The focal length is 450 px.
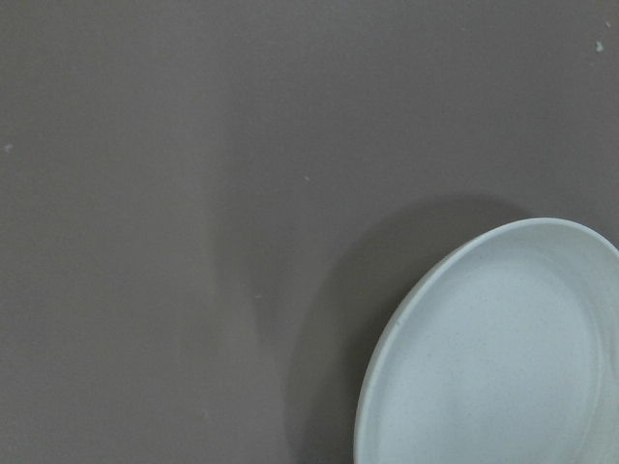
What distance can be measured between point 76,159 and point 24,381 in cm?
8.6

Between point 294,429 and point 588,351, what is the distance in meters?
0.189

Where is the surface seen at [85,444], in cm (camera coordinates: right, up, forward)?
(-8.9, -8.3, 17.8)

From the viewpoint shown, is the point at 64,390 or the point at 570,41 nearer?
the point at 64,390

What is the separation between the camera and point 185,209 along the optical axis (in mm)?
184

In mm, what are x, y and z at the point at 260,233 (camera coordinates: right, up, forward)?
(-22, 1, 197)

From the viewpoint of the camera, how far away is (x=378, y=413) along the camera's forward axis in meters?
0.217

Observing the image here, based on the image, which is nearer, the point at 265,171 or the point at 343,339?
the point at 265,171

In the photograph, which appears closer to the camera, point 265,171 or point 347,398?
point 265,171

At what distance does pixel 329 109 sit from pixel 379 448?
164 mm

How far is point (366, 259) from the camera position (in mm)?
217

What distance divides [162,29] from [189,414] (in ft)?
0.518

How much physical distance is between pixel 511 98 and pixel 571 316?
0.434 ft

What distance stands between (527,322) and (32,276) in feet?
0.799

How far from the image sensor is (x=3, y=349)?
0.165 metres

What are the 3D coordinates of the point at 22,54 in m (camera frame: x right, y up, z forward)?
(-0.102, 0.064, 0.159)

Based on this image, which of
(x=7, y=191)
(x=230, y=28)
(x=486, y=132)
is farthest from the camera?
(x=486, y=132)

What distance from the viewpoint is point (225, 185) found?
189mm

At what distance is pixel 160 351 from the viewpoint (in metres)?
0.185

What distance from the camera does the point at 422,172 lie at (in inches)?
8.84

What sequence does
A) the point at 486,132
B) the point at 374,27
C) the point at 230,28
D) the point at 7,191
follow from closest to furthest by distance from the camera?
1. the point at 7,191
2. the point at 230,28
3. the point at 374,27
4. the point at 486,132

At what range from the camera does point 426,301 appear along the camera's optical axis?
22.2 cm

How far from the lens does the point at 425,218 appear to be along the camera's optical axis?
0.227 meters
